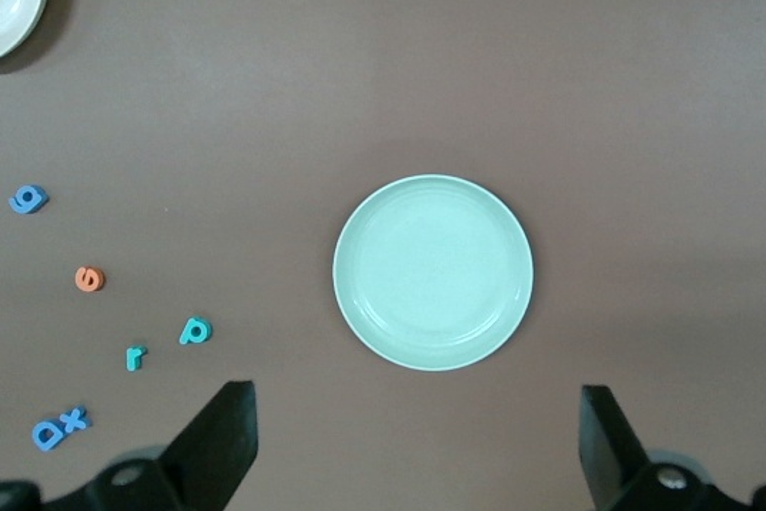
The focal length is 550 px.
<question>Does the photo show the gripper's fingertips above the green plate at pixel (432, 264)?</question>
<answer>no</answer>
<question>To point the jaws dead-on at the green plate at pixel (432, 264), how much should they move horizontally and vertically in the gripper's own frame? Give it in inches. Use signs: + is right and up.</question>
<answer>[-0.5, -2.2]</answer>
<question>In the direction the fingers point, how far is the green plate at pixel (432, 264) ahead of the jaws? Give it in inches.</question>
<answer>15.6</answer>
